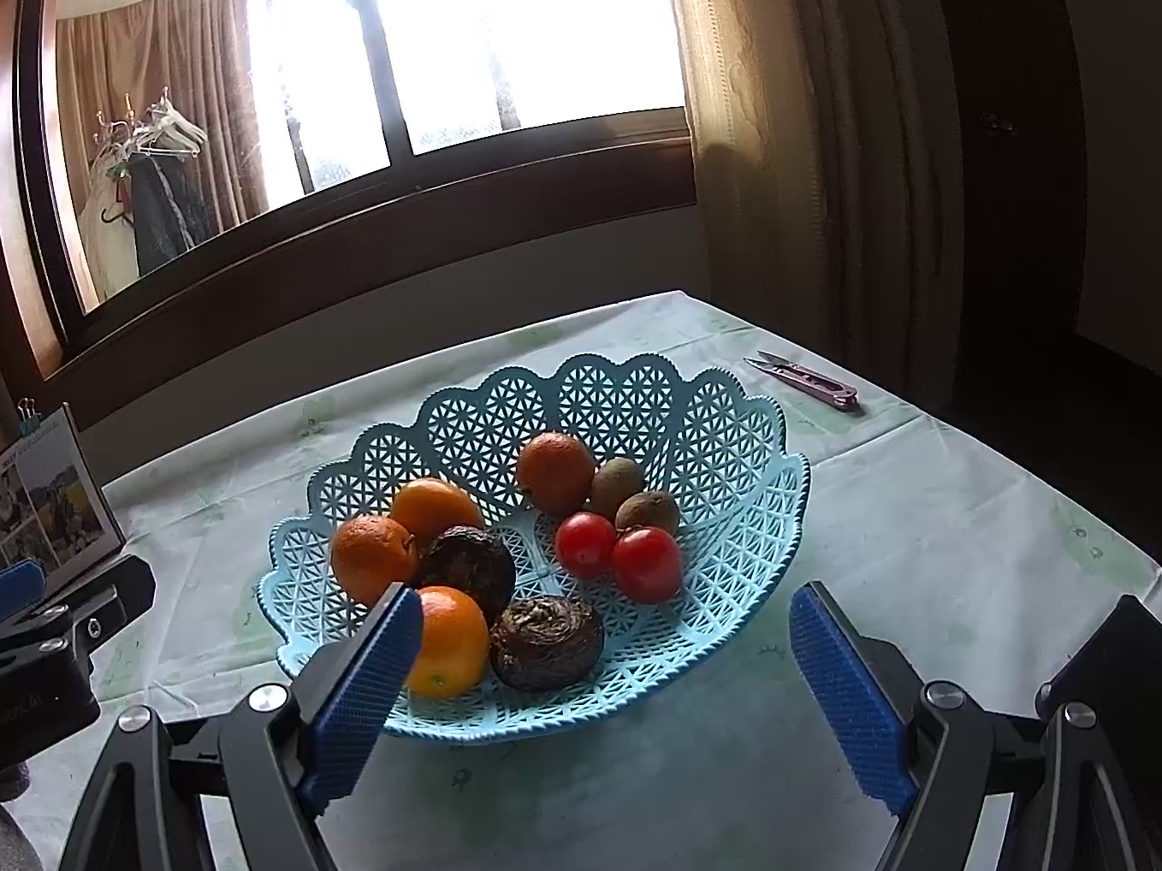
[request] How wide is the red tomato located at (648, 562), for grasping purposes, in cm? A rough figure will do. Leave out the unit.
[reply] 3
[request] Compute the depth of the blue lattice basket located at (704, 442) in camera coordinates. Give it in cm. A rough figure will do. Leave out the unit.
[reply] 24
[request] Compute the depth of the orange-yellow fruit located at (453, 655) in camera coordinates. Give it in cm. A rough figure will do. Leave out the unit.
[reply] 16
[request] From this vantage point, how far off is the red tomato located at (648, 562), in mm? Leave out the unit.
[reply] 193
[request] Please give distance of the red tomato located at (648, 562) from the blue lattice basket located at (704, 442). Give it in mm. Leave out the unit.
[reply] 72
